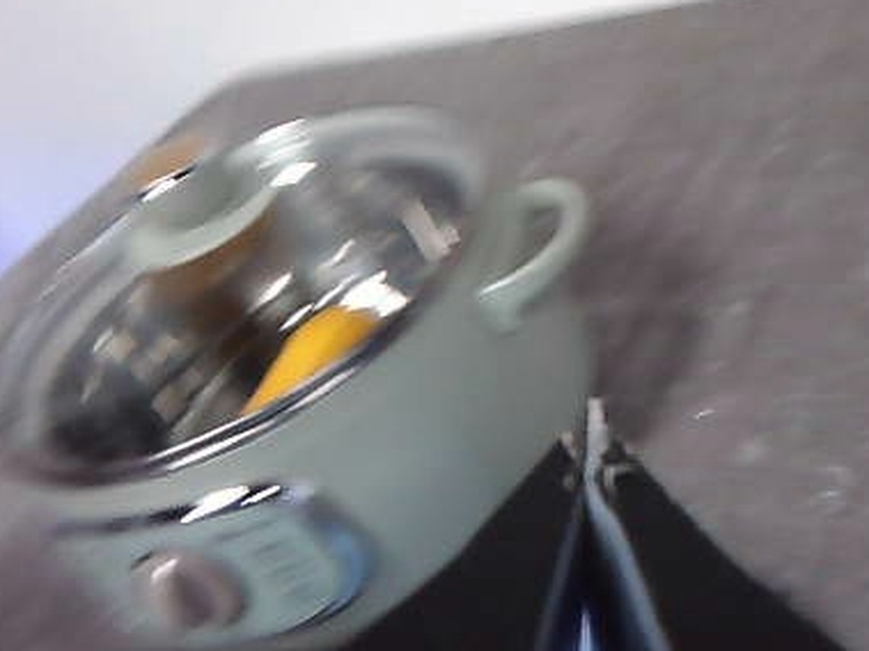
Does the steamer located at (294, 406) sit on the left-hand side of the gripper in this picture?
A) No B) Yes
B) Yes

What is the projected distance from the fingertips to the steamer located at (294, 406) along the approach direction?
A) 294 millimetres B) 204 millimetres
B) 204 millimetres

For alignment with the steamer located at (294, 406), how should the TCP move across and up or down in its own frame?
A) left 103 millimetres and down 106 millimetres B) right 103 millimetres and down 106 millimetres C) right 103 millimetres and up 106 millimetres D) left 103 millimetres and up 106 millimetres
A) left 103 millimetres and down 106 millimetres

